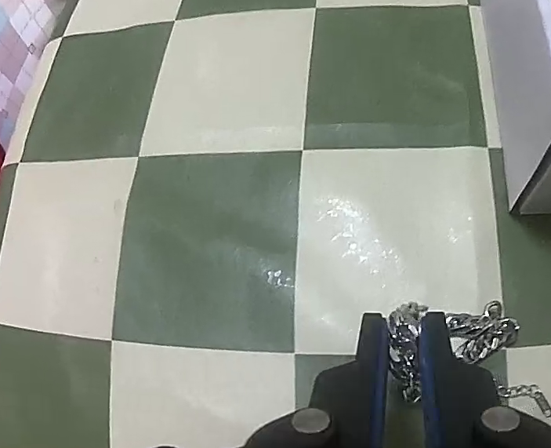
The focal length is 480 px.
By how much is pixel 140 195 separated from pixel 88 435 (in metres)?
0.103

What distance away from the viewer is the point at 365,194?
7.18 inches

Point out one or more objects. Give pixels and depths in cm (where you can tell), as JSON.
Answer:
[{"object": "heavy curb chain", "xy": [475, 335]}, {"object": "checkered table", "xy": [240, 107], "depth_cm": 20.8}]

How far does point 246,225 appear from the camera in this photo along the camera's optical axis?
0.619 ft

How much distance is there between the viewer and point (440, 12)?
20.6 centimetres

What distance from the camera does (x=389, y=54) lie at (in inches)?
7.97

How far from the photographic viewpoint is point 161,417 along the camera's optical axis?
0.171 m

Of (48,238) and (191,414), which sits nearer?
(191,414)

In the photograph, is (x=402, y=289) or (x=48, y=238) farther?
(x=48, y=238)

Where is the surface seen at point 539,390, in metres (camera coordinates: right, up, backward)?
(0.090, -0.061, -0.144)

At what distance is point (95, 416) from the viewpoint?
17.6cm

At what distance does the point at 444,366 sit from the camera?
0.088 m

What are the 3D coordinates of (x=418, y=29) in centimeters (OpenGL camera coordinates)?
(6.4, 9.2, -20.4)

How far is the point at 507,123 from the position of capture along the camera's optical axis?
0.164 m

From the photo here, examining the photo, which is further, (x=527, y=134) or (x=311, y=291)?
(x=311, y=291)

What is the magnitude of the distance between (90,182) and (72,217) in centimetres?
1.8

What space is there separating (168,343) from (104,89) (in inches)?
5.20

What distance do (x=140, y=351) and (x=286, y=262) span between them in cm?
6.9
